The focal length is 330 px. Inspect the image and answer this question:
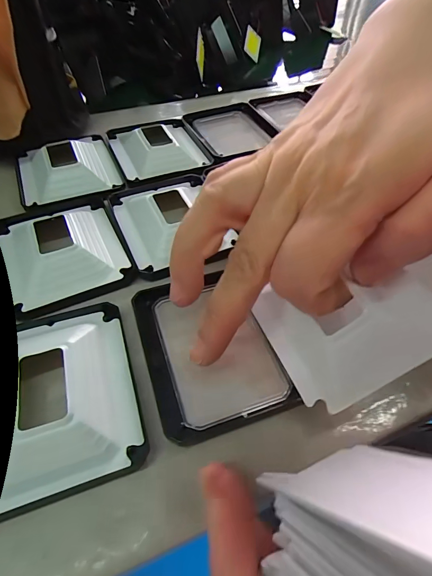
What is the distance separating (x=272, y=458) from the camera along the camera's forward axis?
0.136 meters

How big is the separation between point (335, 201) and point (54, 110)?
0.836ft

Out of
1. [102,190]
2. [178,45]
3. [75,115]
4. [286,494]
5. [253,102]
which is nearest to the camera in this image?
[286,494]

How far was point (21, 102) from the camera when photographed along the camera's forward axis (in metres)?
0.231

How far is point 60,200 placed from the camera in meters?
0.221

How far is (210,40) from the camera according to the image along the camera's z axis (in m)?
0.367

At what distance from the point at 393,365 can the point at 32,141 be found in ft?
0.939

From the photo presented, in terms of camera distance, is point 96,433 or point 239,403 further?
point 239,403

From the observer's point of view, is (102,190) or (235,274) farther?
(102,190)

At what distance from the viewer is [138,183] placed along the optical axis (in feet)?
0.776

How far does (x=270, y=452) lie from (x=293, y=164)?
11.6 cm

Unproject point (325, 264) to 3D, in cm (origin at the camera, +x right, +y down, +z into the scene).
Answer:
(3.8, -0.8, 11.4)

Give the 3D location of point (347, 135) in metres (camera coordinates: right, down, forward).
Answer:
(0.047, -0.054, 0.118)

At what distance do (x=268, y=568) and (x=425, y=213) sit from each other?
11.6cm

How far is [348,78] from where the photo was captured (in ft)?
0.459

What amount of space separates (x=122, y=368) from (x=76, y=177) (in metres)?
0.146

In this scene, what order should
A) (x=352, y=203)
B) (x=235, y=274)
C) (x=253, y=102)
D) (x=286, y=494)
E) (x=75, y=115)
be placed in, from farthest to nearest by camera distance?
(x=253, y=102)
(x=75, y=115)
(x=235, y=274)
(x=352, y=203)
(x=286, y=494)

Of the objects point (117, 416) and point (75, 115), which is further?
point (75, 115)

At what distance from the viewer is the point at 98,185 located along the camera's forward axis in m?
0.233

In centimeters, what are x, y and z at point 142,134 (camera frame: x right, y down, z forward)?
(-5.7, -11.9, 25.8)

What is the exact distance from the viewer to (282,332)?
15.0 centimetres

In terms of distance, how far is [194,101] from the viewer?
339 millimetres

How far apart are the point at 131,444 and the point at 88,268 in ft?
0.304
